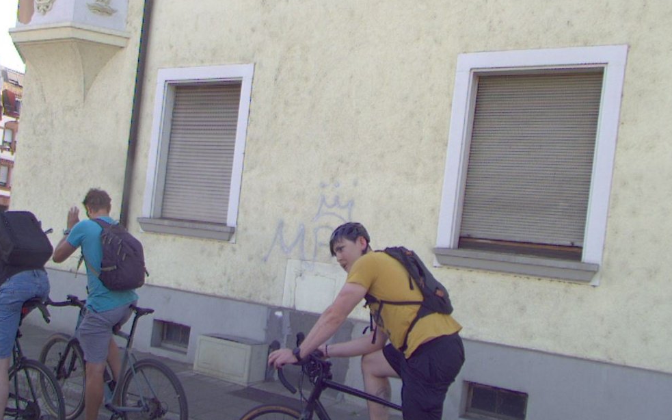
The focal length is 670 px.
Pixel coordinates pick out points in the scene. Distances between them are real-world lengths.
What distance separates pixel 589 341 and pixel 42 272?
15.5 ft

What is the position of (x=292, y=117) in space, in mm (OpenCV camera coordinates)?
(-520, -1028, 7901)

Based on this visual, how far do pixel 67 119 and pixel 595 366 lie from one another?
757 centimetres

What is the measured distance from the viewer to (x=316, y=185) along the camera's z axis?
7.67 meters

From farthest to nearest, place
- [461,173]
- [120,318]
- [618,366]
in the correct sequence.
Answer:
[461,173]
[618,366]
[120,318]

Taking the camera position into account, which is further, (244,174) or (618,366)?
(244,174)

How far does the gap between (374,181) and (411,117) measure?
2.44 ft

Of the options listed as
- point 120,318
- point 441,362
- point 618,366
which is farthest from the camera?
point 618,366

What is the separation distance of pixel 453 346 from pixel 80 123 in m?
7.52

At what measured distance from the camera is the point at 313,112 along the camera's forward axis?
776cm

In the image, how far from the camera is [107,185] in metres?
9.12

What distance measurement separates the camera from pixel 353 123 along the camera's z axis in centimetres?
754

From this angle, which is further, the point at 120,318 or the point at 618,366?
the point at 618,366

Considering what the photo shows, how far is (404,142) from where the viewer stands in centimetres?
724

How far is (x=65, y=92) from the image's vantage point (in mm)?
9615

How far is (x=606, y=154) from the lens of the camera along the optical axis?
638 cm

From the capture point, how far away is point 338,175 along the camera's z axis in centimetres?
756

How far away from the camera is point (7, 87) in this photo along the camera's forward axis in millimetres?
67188

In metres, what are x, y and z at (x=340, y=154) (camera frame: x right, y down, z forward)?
(0.04, -0.59, 7.57)

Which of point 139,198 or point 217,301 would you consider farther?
point 139,198

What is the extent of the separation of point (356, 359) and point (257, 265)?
400 centimetres

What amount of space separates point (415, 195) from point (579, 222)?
62.4 inches

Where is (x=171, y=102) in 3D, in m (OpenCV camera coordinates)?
(-2.17, -1.36, 8.87)
